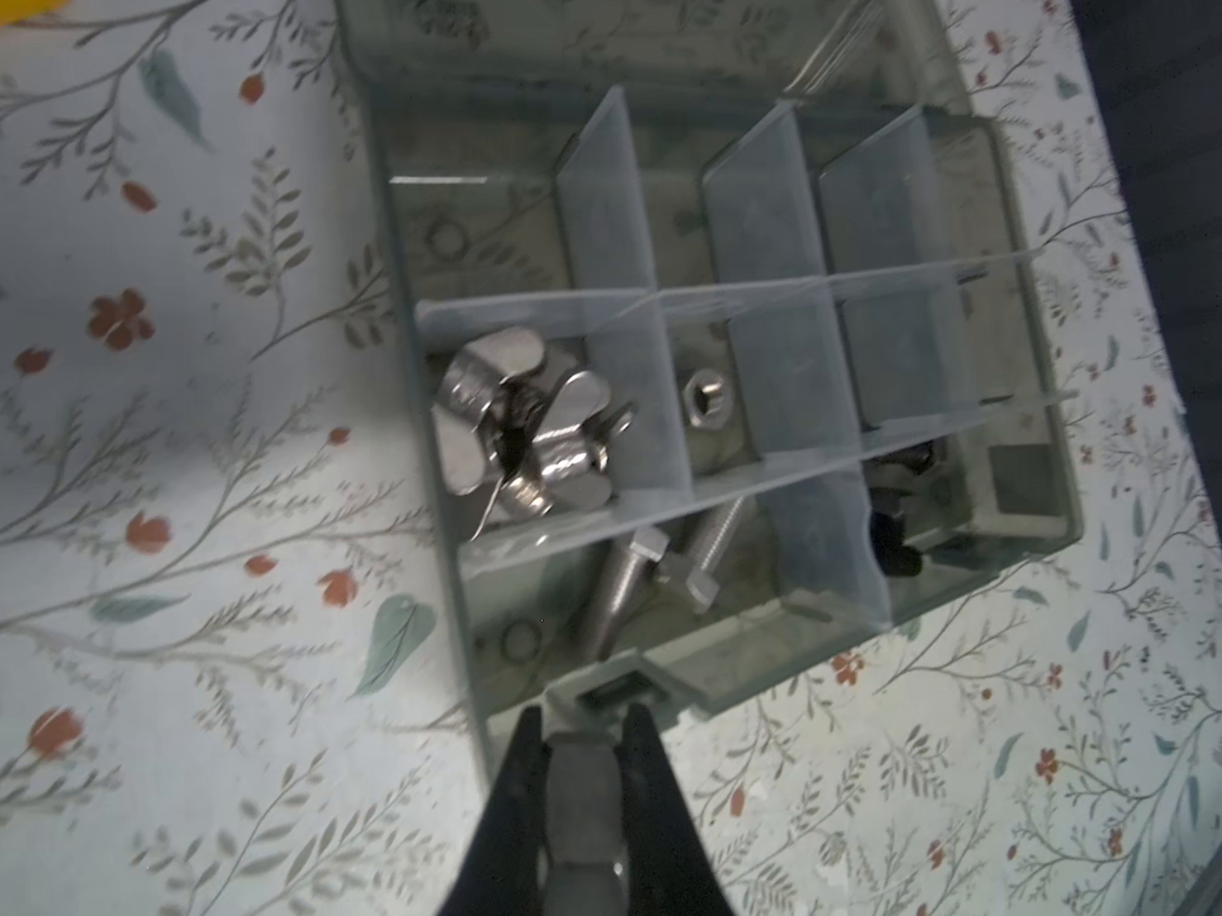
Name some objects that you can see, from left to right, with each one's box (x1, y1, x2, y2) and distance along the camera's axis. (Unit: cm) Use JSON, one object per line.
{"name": "clear plastic organizer box", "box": [414, 87, 1059, 726], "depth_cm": 23.1}
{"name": "silver metal bolt", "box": [579, 527, 669, 661], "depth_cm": 20.4}
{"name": "silver metal nut", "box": [655, 551, 721, 615], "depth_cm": 20.9}
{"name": "silver metal bolt", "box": [655, 496, 755, 615], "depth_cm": 20.7}
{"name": "silver metal nut", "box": [681, 368, 735, 432], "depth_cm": 24.4}

